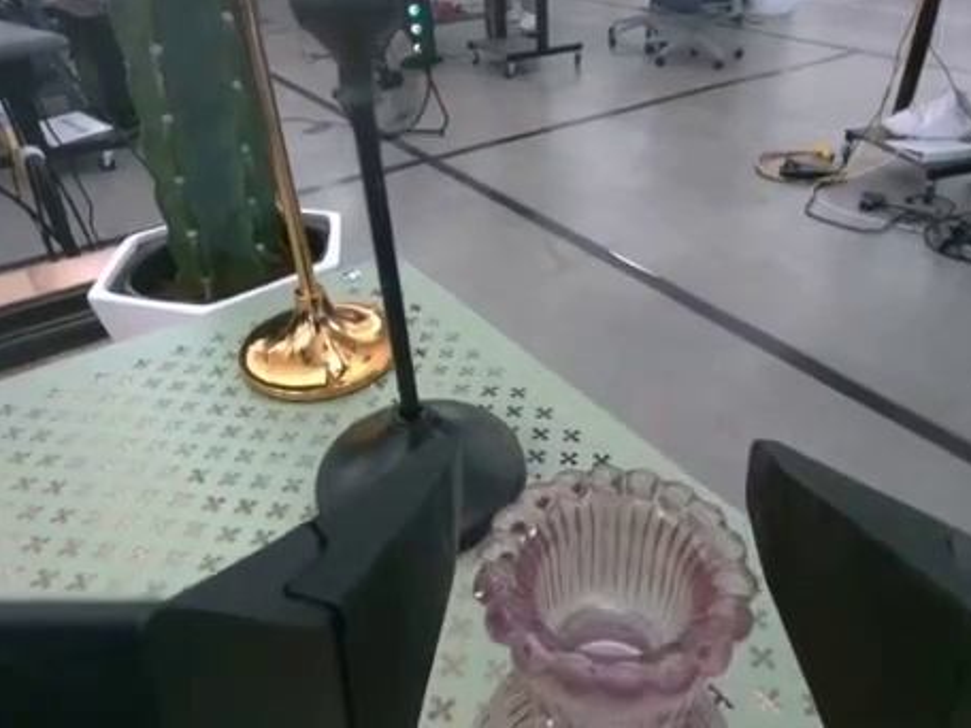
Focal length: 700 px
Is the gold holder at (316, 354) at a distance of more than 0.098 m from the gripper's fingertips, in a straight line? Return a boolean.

True

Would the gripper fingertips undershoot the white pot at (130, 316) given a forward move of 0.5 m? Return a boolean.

False

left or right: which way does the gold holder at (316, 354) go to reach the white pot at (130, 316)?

Left.

